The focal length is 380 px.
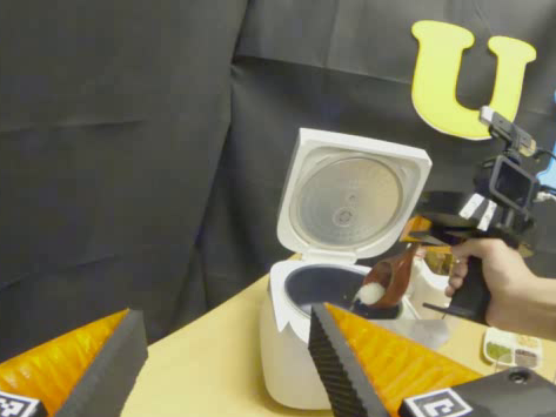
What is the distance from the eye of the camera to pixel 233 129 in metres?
1.231

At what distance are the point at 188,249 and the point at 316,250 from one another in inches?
24.04

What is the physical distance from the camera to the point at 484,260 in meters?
0.363

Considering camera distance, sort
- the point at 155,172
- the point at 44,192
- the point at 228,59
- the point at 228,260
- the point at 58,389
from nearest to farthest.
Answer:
the point at 58,389 → the point at 44,192 → the point at 155,172 → the point at 228,59 → the point at 228,260

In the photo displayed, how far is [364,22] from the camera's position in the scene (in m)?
1.005

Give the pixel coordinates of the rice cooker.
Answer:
(303, 330)

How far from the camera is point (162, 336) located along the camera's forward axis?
1.263 metres

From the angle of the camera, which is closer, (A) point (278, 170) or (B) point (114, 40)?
(B) point (114, 40)

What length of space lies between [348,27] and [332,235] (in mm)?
749

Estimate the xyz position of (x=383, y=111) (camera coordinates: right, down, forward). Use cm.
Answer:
(32.1, -31.6, 105.0)

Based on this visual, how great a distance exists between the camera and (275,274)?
0.696 m

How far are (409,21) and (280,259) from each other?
95.5 centimetres

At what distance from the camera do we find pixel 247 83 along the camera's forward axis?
3.854 feet

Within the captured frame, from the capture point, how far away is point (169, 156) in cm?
101.9

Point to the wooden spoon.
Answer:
(386, 280)

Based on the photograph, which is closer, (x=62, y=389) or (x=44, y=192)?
(x=62, y=389)

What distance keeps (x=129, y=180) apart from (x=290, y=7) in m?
0.815

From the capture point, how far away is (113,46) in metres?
0.715

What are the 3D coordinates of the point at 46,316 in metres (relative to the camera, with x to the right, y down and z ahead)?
(-0.574, 0.346, 0.803)
